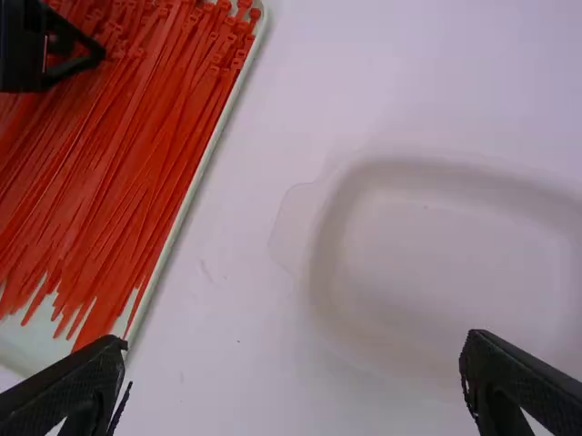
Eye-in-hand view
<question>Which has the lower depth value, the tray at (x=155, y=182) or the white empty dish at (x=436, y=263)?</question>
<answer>The white empty dish</answer>
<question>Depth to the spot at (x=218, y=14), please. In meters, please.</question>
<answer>0.322m</answer>
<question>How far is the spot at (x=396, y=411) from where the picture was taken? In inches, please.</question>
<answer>9.3in</answer>
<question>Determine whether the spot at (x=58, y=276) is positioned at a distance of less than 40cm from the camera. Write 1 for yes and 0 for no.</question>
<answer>1</answer>
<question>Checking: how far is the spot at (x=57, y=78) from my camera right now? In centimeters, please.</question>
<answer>29.0cm</answer>
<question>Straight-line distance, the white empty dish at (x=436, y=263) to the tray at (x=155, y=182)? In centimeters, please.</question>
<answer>22.9cm</answer>
